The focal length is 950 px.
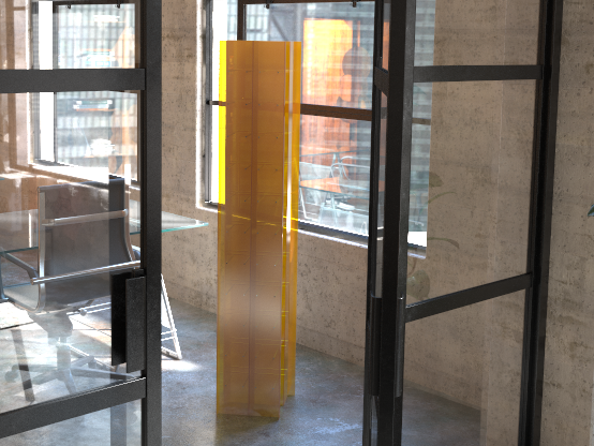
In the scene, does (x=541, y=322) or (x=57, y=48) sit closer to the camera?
(x=57, y=48)

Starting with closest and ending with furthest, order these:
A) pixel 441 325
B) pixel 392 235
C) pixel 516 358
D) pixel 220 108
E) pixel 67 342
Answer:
pixel 392 235
pixel 67 342
pixel 441 325
pixel 516 358
pixel 220 108

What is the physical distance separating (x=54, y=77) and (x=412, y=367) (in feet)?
5.17

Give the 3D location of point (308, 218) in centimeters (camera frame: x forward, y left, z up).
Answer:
(518, -6, 3)

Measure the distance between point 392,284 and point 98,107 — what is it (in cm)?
78

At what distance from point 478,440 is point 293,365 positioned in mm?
1256

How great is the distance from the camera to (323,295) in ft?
16.6

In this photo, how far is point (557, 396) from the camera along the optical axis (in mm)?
3555

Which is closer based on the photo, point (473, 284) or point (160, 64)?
point (160, 64)

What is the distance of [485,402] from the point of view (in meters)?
3.41

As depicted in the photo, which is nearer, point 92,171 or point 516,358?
point 92,171

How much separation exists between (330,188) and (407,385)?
2.07m

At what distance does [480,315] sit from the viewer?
3.31 meters

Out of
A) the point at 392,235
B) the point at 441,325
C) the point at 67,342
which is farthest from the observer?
the point at 441,325

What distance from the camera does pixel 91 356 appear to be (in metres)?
2.26

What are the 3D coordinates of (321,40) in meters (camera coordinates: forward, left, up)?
(4.95, -0.13, 0.96)

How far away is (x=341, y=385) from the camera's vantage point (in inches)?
183

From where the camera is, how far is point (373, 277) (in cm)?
274

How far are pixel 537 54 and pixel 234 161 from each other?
1375 millimetres

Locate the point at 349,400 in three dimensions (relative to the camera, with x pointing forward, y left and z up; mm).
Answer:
(4455, -240, -816)

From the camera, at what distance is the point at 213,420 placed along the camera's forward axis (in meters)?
4.20

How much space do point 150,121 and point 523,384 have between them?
1959mm

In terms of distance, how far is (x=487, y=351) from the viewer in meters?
3.37
